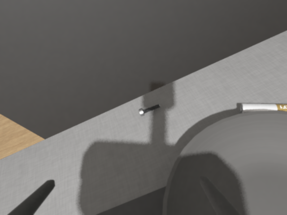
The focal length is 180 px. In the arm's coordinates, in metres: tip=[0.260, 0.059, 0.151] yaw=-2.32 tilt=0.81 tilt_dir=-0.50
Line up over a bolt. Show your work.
Bolt: at (148, 110)
Where the gripper would land if lowered vertically: (151, 196)
Gap right in the image ≈ 0.002 m
Gap up in the image ≈ 0.093 m
Image right, in the arm's axes = (cos(yaw), sin(yaw)) = (cos(-2.32), sin(-2.32)) = (-0.681, -0.732)
Image up, in the arm's axes = (-sin(yaw), cos(yaw)) = (0.732, -0.681)
Move = gap right × image right + gap up × image up = 0.002 × (-0.681, -0.732) + 0.093 × (0.732, -0.681) = (0.067, -0.065) m
Goal = tip + move = (0.260, 0.059) + (0.067, -0.065) = (0.327, -0.006) m
Length of the move = √(0.067² + (-0.065)²) = 0.093 m
Lined up before the move (within 0.02 m)? 0.093 ≥ 0.02, so no
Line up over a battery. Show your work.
Battery: at (261, 107)
Where the gripper would land if lowered vertically: (151, 196)
Gap right in the image ≈ 0.115 m
Gap up in the image ≈ 0.069 m
Image right, in the arm's axes = (cos(yaw), sin(yaw)) = (cos(-2.32), sin(-2.32)) = (-0.681, -0.732)
Image up, in the arm's axes = (-sin(yaw), cos(yaw)) = (0.732, -0.681)
Move = gap right × image right + gap up × image up = 0.115 × (-0.681, -0.732) + 0.069 × (0.732, -0.681) = (-0.028, -0.131) m
Goal = tip + move = (0.260, 0.059) + (-0.028, -0.131) = (0.232, -0.072) m
Length of the move = √((-0.028)² + (-0.131)²) = 0.134 m
Lined up before the move (within 0.02 m)? 0.134 ≥ 0.02, so no
